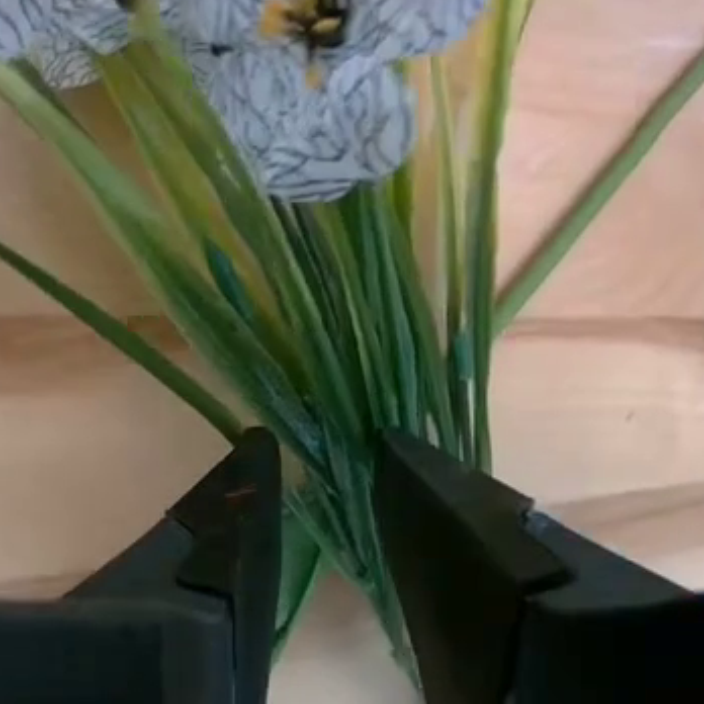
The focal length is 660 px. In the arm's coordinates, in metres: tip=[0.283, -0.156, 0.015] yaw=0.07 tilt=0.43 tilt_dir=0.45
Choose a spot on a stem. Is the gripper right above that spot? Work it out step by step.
Stem: at (583, 205)
Spot straight below the gripper: (256, 414)
Gap right in the picture ≈ 0.085 m
Gap up in the picture ≈ 0.042 m
Picture right, in the arm's axes = (cos(yaw), sin(yaw)) = (cos(0.07), sin(0.07)) = (0.998, 0.070)
Picture up, in the arm's axes = (-sin(yaw), cos(yaw)) = (-0.070, 0.998)
Move = gap right × picture right + gap up × picture up = 0.085 × (0.998, 0.070) + 0.042 × (-0.070, 0.998) = (0.082, 0.048) m
Target = tip + move = (0.283, -0.156) + (0.082, 0.048) = (0.365, -0.108) m
Length of the move = √(0.082² + 0.048²) = 0.095 m
Lined up (within 0.02 m)? 0.095 ≥ 0.02, so no
